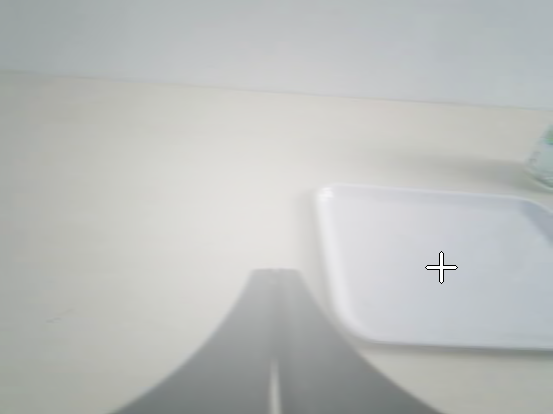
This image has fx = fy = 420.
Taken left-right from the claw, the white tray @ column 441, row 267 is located 15.2 cm to the right.
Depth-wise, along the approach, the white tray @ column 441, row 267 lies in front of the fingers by 24.5 cm.
